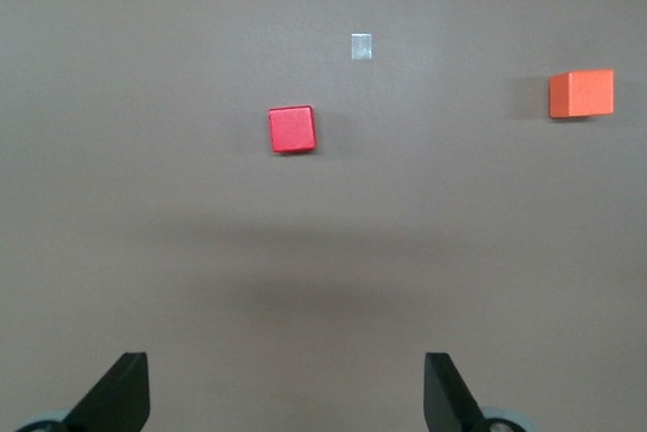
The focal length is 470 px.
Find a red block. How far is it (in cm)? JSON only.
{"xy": [293, 127], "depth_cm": 52.4}
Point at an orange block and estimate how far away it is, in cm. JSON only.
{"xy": [581, 93], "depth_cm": 51.0}
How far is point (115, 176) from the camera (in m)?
0.58
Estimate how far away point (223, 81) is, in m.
0.57
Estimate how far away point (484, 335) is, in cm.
59.7
